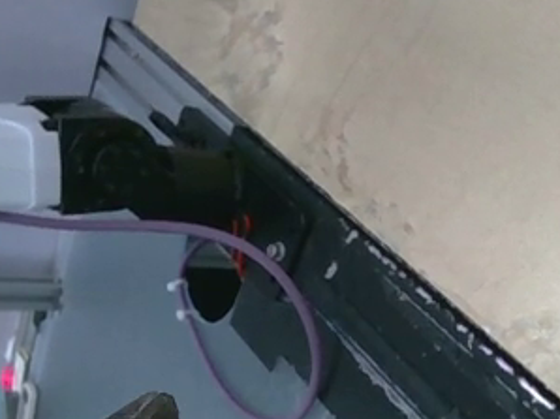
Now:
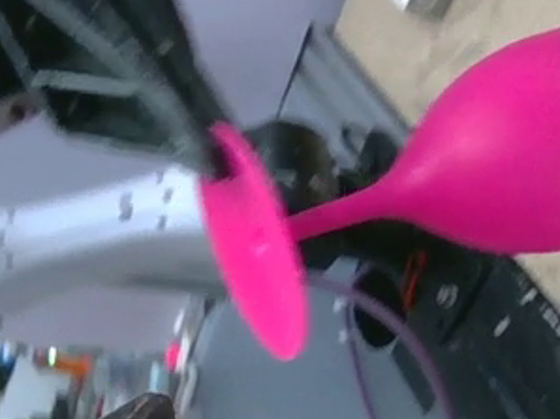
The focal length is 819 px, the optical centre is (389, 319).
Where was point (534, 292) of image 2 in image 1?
[356, 231]
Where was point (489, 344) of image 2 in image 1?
[322, 289]
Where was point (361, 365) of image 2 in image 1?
[203, 337]
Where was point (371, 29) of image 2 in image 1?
[169, 12]
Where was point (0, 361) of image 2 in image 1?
out of view
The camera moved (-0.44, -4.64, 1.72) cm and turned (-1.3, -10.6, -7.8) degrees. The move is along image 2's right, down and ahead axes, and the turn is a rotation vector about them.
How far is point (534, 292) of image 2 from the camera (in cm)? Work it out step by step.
Match in image 1: (356, 231)
Lens distortion: small
Without the rotation = (356, 231) rotated by (1.3, 10.6, 7.8) degrees = (522, 218)
Parallax in y = 218 - 292 = -74 px
Pixels from centre = 218 - 319 = -101 px
Depth = (focal length * move down - pixels from centre * move ahead) / parallax = (819 * (-4.64) - (-101) * 1.72) / (-74) = (-3800.16 - (-173.72)) / (-74) = -3626.44 / (-74) = 49.0 cm
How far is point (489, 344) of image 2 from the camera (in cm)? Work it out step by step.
Match in image 1: (322, 289)
Lens distortion: small
Without the rotation = (322, 289) rotated by (1.3, 10.6, 7.8) degrees = (480, 272)
Parallax in y = 272 - 344 = -72 px
Pixels from centre = 272 - 319 = -47 px
Depth = (focal length * move down - pixels from centre * move ahead) / parallax = (819 * (-4.64) - (-47) * 1.72) / (-72) = (-3800.16 - (-80.84)) / (-72) = -3719.32 / (-72) = 51.7 cm
